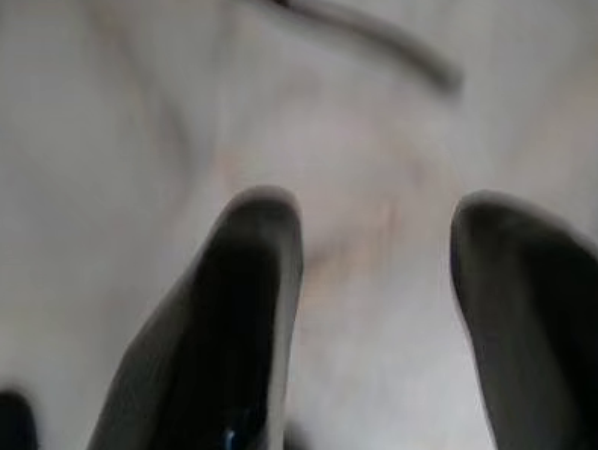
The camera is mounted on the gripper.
Q1. the camera and the surface at (351, 234) more than 1 meter apart?
[a] Yes
[b] No
A1. b

Q2. For this image, determine the depth of the surface at (488, 158).
[a] 0.692 meters
[b] 0.384 meters
A2. a

Q3. what is distance between the surface at (371, 311) and the surface at (314, 352)
[a] 0.076 meters
[b] 0.268 meters
[c] 0.142 meters
A3. a

